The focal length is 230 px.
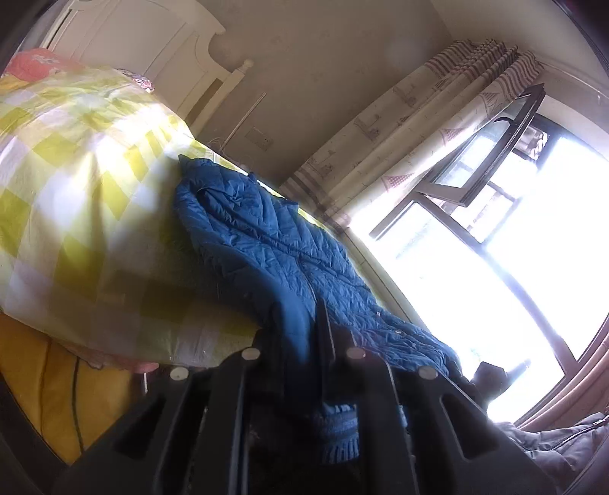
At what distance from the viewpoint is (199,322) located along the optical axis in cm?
22.3

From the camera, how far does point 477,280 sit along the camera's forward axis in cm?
93.7

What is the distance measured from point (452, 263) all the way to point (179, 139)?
51.82 inches

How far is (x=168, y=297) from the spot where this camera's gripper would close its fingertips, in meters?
0.168

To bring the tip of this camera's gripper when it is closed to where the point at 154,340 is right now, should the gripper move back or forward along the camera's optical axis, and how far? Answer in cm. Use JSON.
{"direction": "forward", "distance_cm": 4.9}

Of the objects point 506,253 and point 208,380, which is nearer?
point 208,380

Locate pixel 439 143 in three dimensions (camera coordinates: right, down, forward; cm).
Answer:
(61.5, -48.5, 85.8)

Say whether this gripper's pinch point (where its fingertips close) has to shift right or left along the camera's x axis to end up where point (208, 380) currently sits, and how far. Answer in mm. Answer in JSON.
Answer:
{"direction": "left", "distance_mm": 34}

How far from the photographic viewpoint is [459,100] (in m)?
0.829

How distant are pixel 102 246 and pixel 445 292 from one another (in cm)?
131.4

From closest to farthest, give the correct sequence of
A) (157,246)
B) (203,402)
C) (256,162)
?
(203,402) < (157,246) < (256,162)

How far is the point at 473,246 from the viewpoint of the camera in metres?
0.986

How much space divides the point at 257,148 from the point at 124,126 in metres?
1.189

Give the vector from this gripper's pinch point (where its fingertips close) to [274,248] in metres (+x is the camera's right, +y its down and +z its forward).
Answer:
(-0.029, -0.036, 0.097)

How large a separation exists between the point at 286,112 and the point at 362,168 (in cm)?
62.4

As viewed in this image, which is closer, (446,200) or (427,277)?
(446,200)

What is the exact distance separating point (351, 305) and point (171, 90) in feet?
4.626

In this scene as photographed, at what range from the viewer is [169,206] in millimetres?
312

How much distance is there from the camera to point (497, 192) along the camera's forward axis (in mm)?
956

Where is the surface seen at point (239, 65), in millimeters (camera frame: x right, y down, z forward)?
(-370, -1057, 995)

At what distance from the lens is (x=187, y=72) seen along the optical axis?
2.920ft

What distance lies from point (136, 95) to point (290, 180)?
3.357 feet

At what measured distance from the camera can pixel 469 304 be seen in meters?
0.931

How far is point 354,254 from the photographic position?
1001 millimetres

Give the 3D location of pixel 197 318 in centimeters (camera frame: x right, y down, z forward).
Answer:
(-11.3, 7.2, 22.4)

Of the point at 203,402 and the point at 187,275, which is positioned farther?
the point at 187,275

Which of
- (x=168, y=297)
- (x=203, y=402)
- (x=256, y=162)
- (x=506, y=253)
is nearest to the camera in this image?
(x=203, y=402)
